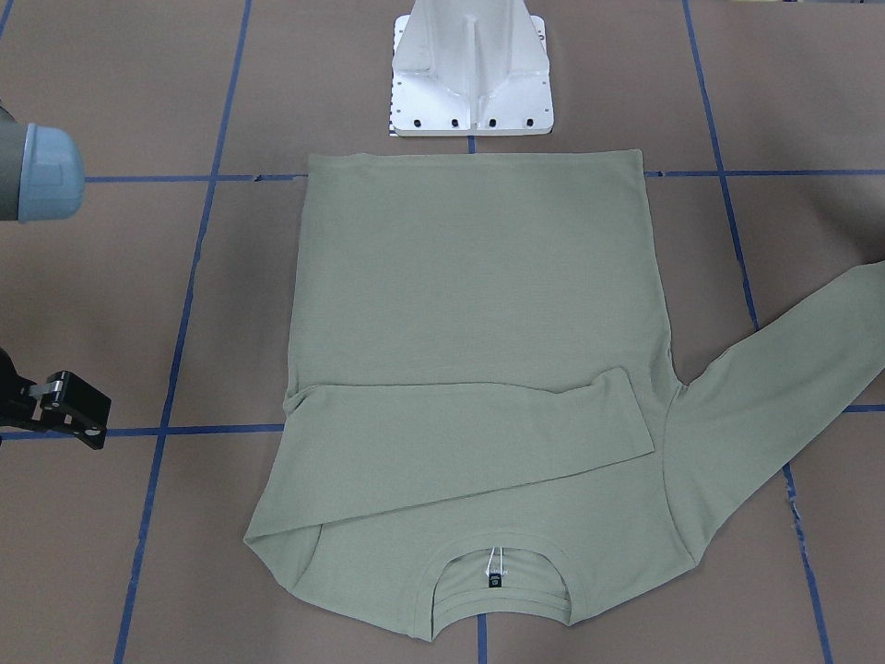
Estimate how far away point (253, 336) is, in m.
0.875
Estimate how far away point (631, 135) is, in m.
1.054
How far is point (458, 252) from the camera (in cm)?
93.9
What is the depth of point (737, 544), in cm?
78.3
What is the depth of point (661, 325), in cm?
89.6
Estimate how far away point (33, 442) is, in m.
0.798
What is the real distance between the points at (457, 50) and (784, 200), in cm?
55.7
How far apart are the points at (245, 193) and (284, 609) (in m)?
0.599
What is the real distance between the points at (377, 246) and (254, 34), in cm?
50.0
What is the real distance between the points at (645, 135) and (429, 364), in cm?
53.6
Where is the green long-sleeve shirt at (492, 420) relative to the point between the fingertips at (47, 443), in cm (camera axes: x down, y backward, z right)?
1.2, -25.3, 39.5
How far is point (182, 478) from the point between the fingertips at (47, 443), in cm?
21.9
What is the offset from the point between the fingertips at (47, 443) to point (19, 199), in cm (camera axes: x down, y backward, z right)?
-20.1, 9.7, 5.1
